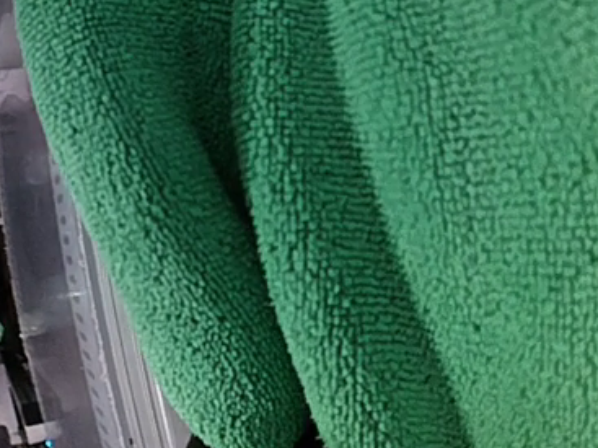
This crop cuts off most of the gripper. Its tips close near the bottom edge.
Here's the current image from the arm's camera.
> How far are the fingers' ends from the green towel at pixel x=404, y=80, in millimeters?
69 millimeters
